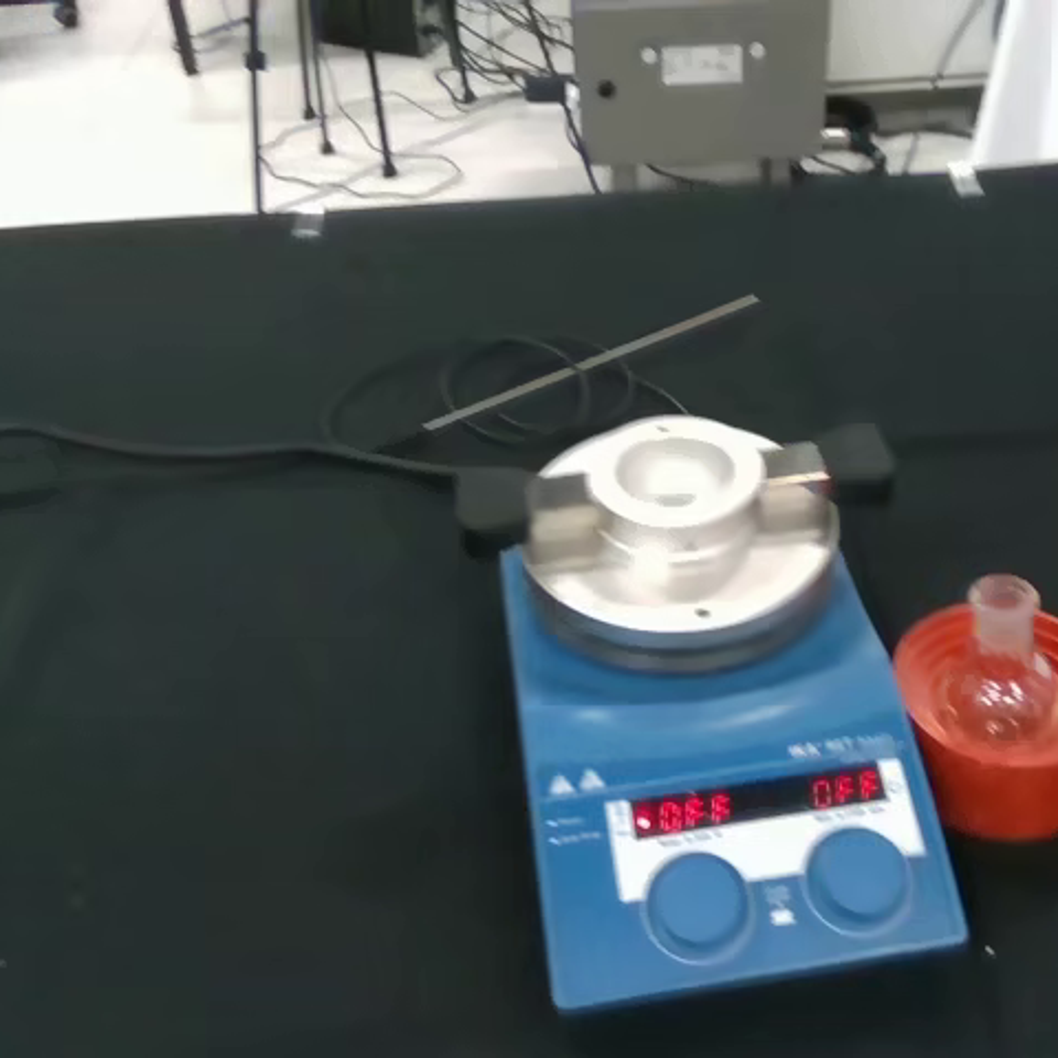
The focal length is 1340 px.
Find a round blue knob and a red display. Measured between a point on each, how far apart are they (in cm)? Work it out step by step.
Round blue knob: pixel (699, 904), depth ≈ 50.3 cm
Red display: pixel (840, 787), depth ≈ 53.7 cm
Difference in the image plane ≈ 6.9 cm
Depth difference = 53.7 - 50.3 = 3.4 cm
Straight-line distance = √(difference in the image plane² + depth difference²) = √(6.9² + 3.4²) = 7.7 cm
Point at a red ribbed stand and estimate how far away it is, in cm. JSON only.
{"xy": [997, 792], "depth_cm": 55.5}
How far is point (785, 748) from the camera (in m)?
0.545
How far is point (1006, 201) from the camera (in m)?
0.995
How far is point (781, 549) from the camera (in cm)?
58.1
